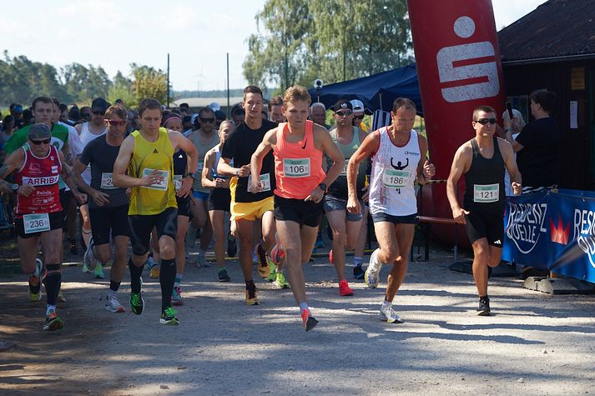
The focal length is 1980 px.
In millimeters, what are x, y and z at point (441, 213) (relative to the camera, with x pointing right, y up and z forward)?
(1934, -214, 26750)

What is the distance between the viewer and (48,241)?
18.0 metres

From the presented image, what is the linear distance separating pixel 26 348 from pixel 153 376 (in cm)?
276

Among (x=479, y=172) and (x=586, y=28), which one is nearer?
(x=479, y=172)

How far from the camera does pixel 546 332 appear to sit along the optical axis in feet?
53.4

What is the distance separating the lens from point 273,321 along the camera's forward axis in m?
17.6

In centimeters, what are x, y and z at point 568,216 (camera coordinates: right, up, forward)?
(276, -19, 2019)

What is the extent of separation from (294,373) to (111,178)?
285 inches

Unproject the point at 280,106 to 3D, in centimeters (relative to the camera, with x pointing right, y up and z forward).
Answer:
(-20, 111, 2408)

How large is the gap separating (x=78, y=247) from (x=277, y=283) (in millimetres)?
8749

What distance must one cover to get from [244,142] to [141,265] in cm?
181

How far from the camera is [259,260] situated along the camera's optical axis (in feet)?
71.6

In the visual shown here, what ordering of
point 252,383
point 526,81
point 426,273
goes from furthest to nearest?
point 526,81, point 426,273, point 252,383

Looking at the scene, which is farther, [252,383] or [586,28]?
[586,28]

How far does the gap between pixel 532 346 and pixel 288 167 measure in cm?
300

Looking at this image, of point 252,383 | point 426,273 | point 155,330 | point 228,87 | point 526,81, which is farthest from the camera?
point 228,87

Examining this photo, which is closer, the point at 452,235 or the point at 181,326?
the point at 181,326

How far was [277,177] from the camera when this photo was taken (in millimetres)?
17187

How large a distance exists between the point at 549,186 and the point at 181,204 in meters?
4.60

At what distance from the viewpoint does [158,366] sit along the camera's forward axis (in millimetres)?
14234

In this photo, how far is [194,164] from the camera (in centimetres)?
1870

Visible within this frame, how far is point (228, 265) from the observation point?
25.7 m

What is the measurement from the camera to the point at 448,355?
47.7ft
